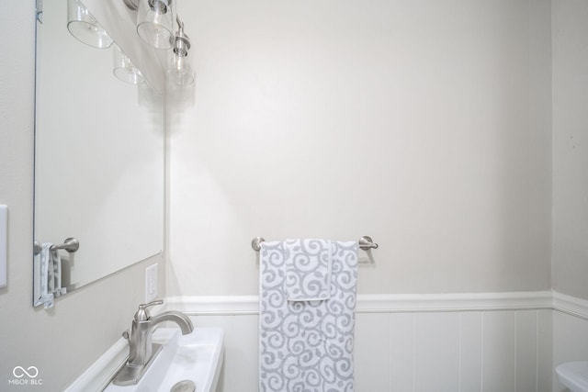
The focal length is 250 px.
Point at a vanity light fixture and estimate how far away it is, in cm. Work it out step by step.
Location: (181, 58)
Opposite edges: (178, 16), (182, 84)
Apparent size = sqrt((182 - 178)^2 + (84 - 16)^2) = 68 px
Real size ≈ 19.5 cm
Distance from the camera = focal length * real size / apparent size = 250 * 19.5 / 68 = 71.7 cm
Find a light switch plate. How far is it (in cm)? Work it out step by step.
Location: (151, 283)
Opposite edges: (150, 301), (155, 263)
Apparent size = sqrt((155 - 150)^2 + (301 - 263)^2) = 38 px
Real size ≈ 11.1 cm
Distance from the camera = focal length * real size / apparent size = 250 * 11.1 / 38 = 73.0 cm
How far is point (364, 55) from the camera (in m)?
0.828
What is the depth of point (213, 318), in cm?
79.4
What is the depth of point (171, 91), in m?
0.802
